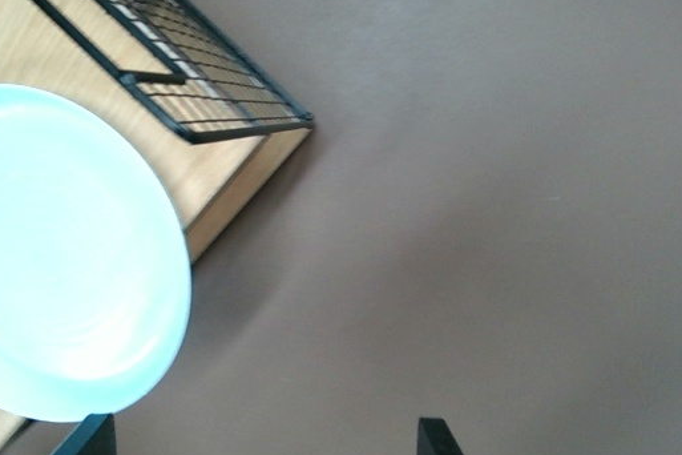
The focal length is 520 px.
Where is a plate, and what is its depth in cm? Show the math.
Location: (33, 260)
Endpoints: (33, 89), (33, 418)
Span in the image = 418 - 89 = 329 px
Real span ≈ 18.6 cm
Distance = focal length · real span / span in the image = 520 · 18.6 / 329 = 29.4 cm
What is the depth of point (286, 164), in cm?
41.9
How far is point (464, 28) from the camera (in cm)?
37.1
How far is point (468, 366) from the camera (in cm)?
43.2
